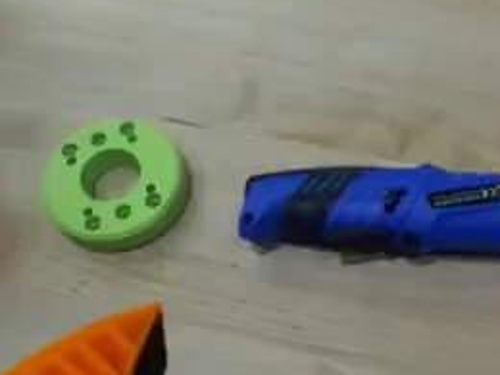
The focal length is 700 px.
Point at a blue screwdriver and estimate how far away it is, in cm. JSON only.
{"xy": [424, 210], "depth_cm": 38.7}
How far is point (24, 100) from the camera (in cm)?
49.0
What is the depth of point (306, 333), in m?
0.408
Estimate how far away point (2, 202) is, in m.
0.459
